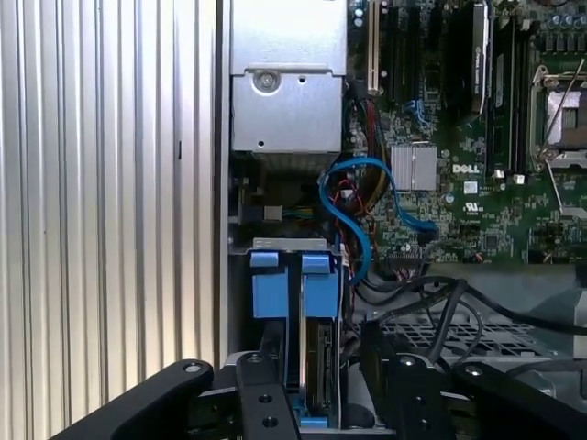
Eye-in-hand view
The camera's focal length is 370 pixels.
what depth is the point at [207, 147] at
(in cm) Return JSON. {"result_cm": 36.7}
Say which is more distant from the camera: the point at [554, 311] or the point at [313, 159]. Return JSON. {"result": "point at [554, 311]"}
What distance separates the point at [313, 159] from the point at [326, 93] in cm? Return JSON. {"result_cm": 4.5}
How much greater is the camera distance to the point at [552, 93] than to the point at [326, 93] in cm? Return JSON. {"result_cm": 14.6}
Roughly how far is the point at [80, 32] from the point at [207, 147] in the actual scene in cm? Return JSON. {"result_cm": 17.1}
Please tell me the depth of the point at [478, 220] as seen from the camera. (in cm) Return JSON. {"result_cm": 35.9}
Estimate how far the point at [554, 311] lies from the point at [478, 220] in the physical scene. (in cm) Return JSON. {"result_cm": 10.3}
